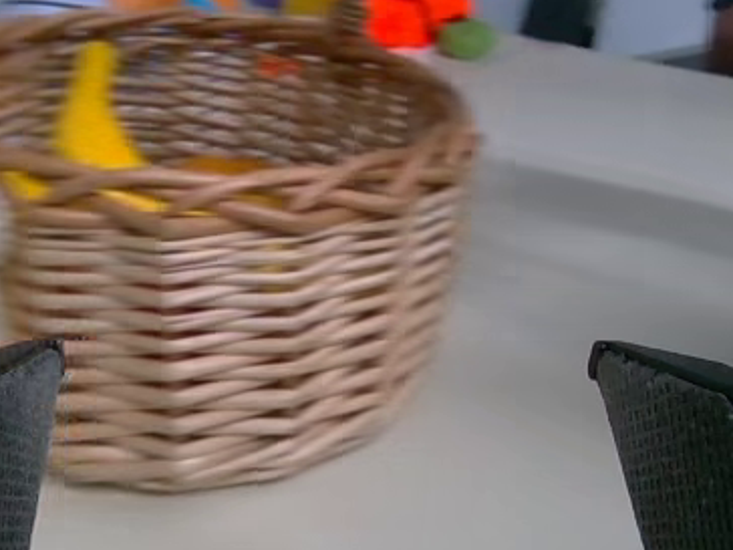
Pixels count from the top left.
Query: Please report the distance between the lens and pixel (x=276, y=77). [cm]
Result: 34.8 cm
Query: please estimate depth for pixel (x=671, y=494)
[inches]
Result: 3.5 in
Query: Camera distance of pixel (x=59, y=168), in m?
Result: 0.186 m
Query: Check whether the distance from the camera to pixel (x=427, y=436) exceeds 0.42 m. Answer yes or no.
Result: No
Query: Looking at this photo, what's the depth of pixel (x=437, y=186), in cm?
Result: 24.2 cm
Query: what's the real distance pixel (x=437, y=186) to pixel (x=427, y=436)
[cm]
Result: 8.2 cm
